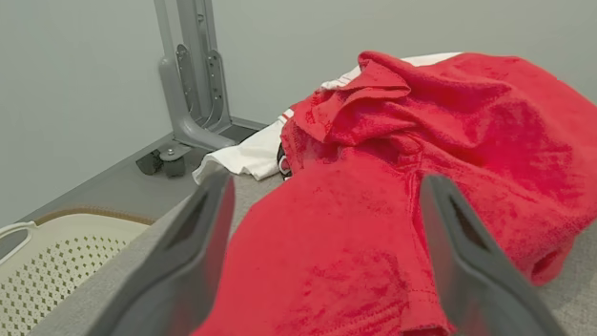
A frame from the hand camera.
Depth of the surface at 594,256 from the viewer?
roughly 0.266 metres
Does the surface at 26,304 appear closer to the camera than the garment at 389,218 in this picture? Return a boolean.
false
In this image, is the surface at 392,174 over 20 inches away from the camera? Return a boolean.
false
